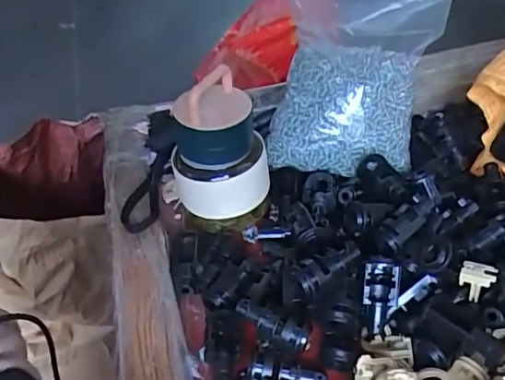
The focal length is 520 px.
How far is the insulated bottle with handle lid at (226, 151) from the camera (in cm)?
41.7
